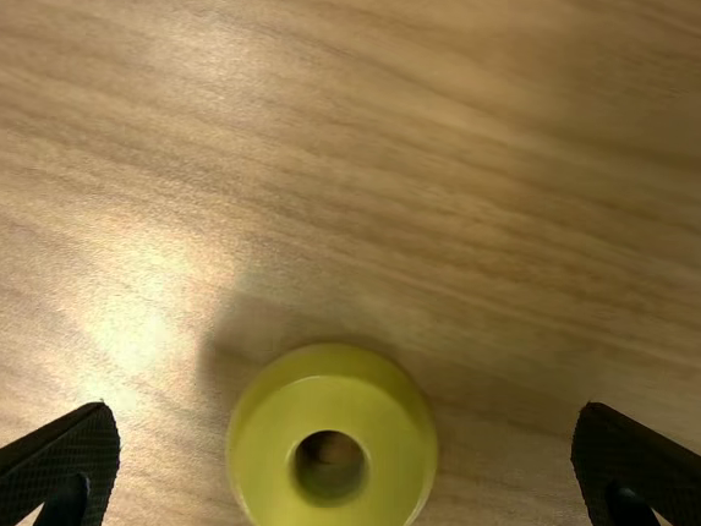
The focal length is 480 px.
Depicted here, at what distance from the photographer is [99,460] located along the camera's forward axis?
0.292 feet

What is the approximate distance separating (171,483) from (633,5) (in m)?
0.17

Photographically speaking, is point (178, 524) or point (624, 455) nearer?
point (624, 455)

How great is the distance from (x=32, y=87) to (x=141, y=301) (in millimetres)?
59

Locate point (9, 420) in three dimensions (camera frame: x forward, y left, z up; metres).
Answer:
(0.121, 0.088, -0.041)

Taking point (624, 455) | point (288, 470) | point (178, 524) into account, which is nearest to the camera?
point (624, 455)

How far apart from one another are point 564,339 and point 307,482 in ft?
0.23

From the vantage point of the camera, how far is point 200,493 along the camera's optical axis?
4.83 inches

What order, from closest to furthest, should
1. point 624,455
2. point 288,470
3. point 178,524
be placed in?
1. point 624,455
2. point 288,470
3. point 178,524

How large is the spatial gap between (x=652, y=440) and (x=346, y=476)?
2.50 inches

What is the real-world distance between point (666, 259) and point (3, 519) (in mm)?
143

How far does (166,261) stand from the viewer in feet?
0.39

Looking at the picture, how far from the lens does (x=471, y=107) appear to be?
0.380 feet

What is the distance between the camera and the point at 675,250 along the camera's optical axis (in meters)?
0.12

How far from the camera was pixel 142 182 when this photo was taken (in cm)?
11.6

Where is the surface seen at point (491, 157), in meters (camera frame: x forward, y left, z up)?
(0.117, -0.035, 0.026)

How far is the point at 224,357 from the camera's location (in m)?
0.12

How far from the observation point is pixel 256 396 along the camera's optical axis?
105mm

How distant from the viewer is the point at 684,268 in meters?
0.12

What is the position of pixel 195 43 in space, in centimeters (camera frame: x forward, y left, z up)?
(11.4, 3.8, 5.4)

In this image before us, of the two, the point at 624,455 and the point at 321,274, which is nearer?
the point at 624,455

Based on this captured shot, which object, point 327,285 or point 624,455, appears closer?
point 624,455

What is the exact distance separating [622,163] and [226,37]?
102 mm
